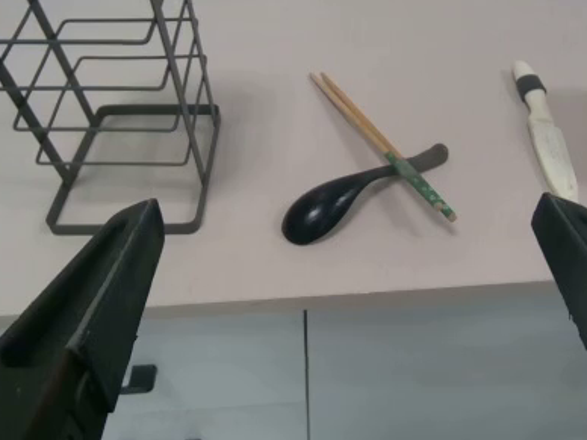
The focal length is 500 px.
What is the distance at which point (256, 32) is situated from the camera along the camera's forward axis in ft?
1.973

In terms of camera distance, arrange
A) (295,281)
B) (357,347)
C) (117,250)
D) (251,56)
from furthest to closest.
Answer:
(251,56), (357,347), (295,281), (117,250)

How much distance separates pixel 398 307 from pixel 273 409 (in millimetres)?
267

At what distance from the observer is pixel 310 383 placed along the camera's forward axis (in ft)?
1.626

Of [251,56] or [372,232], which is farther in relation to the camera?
[251,56]

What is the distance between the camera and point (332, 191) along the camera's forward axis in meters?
0.370

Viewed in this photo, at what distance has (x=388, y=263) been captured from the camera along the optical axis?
1.169 feet

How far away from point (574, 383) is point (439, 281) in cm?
34.3

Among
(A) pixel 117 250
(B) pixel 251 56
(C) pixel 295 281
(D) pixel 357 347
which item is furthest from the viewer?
(B) pixel 251 56

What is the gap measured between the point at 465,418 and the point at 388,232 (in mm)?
385

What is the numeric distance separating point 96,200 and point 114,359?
1.090 feet

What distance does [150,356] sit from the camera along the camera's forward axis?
42.6 cm

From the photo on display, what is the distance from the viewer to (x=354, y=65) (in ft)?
1.800

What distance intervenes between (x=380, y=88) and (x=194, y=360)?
12.91 inches

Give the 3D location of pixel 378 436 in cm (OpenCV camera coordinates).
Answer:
(11.8, 30.1, 66.7)

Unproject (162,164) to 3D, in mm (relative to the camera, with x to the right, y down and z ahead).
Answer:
(-109, -46, 418)

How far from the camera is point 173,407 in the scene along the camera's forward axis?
1.724ft

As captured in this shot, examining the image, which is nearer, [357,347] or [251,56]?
[357,347]

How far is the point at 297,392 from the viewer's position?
0.512m

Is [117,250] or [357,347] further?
[357,347]

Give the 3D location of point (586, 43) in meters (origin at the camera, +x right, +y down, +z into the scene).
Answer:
(0.358, -0.217, 0.590)

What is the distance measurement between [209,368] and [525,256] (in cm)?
28.9

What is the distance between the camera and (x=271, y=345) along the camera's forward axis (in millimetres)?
422
